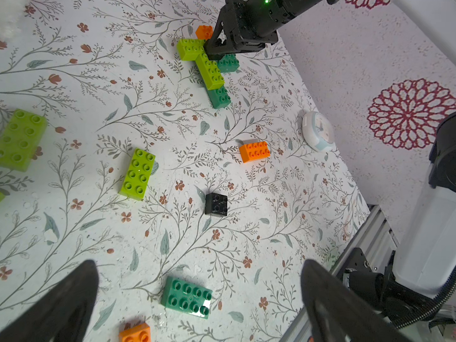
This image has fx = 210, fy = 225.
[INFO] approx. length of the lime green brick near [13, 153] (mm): 66
